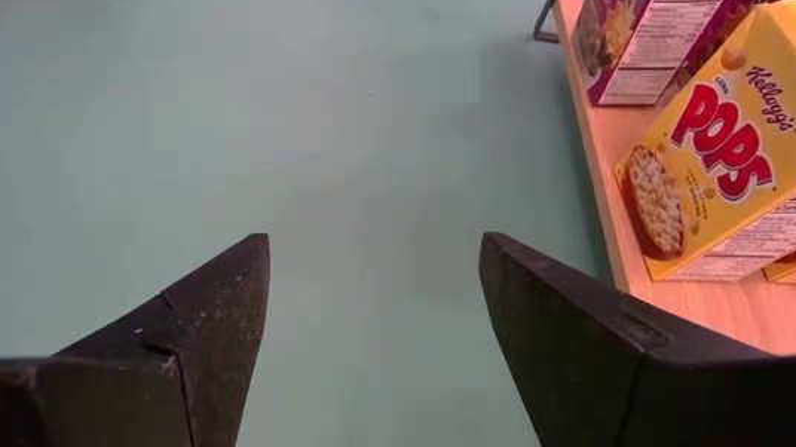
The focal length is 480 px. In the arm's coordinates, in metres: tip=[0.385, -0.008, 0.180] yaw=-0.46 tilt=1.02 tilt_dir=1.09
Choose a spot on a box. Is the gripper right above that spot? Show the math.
Box: pixel (719, 171)
Going straight down, the gripper lands at: (350, 423)
Offset right in the picture ≈ 0.156 m
Offset up in the picture ≈ 0.077 m
Picture right, in the arm's axes = (cos(yaw), sin(yaw)) = (cos(-0.46), sin(-0.46)) = (0.896, -0.444)
Picture up, in the arm's axes = (-sin(yaw), cos(yaw)) = (0.444, 0.896)
Move = offset right * picture right + offset up * picture up = 0.156 * (0.896, -0.444) + 0.077 * (0.444, 0.896) = (0.174, 0.000) m
Goal = tip + move = (0.385, -0.008) + (0.174, 0.000) = (0.559, -0.008) m
Length of the move = sqrt(0.174^2 + 0.000^2) = 0.174 m
Lined up (within 0.02 m)? 0.174 >= 0.02, so no
